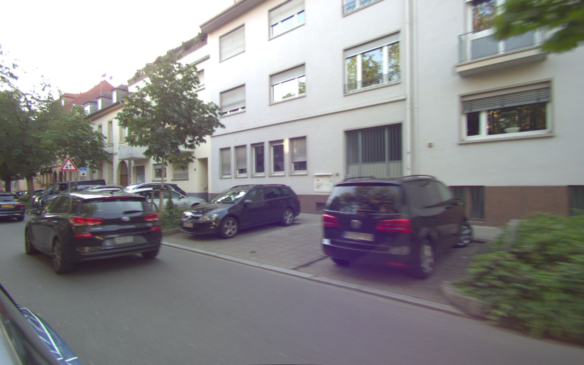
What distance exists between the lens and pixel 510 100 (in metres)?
8.79

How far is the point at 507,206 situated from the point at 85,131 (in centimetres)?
2079

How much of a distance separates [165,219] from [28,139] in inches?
1066

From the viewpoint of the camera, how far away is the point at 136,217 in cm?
528

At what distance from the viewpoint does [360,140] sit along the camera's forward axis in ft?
45.0

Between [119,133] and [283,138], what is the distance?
66.9 feet

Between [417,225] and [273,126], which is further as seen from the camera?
[273,126]

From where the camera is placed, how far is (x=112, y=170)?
94.1 ft

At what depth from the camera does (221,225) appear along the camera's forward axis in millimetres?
8488

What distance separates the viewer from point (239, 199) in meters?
10.9

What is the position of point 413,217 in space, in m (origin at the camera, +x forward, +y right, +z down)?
(4.50, 1.87, 0.51)

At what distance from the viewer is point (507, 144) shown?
8729 mm

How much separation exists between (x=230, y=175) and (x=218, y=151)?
1.73 m

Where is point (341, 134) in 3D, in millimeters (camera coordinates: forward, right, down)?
(12391, 2220, -1876)

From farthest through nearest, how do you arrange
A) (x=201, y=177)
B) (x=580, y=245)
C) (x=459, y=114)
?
(x=201, y=177) → (x=459, y=114) → (x=580, y=245)

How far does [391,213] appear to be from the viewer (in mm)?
4514

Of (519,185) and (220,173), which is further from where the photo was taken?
(220,173)

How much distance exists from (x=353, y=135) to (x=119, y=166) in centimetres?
2360

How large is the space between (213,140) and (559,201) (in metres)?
15.7

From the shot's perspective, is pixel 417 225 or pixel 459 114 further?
pixel 459 114

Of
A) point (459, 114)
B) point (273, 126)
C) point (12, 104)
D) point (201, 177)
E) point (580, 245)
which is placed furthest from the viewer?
point (12, 104)

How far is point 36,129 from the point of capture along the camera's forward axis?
23.9m

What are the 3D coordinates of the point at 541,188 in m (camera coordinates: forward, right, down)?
(8.22, 6.89, 0.18)
